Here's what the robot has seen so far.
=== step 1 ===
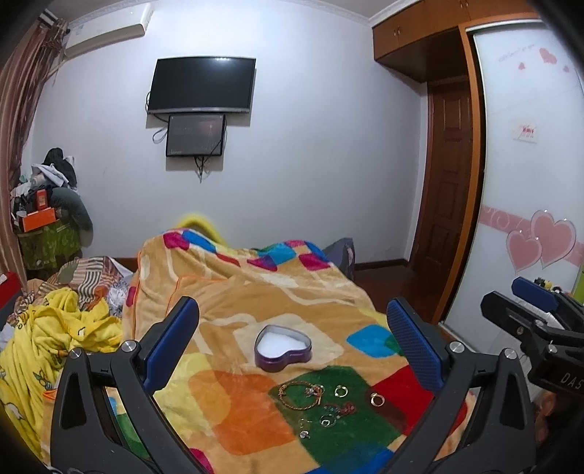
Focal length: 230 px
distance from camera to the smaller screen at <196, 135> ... 1.28 m
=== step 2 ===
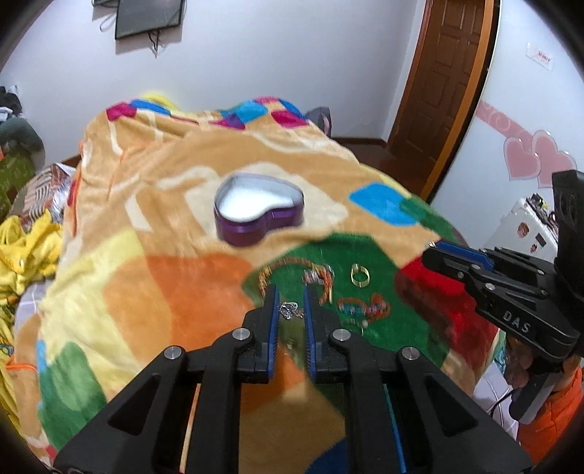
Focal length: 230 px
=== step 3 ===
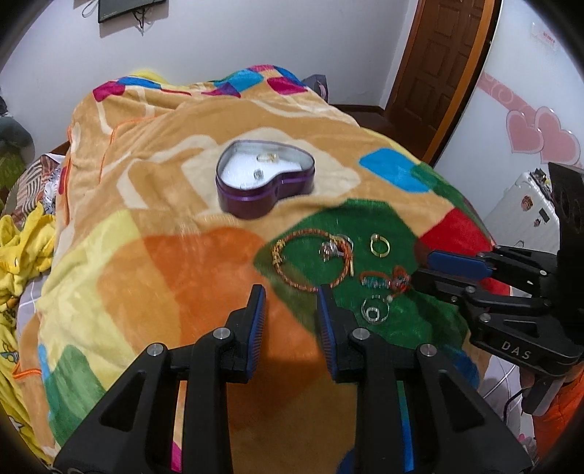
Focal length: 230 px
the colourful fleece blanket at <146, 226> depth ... 0.15 m
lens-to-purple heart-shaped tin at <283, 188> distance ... 0.21 m
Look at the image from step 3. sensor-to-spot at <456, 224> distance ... 0.21 m
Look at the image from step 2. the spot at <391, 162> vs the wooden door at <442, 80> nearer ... the wooden door at <442, 80>
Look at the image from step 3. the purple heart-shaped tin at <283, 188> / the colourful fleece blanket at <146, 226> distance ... 0.13 m
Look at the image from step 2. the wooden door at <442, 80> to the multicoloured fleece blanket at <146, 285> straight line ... 2.16 m
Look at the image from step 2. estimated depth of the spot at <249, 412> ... 0.10 m
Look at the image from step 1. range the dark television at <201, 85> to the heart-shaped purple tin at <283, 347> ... 1.58 m
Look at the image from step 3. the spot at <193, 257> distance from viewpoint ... 0.15 m
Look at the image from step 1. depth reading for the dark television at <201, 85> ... 1.18 m
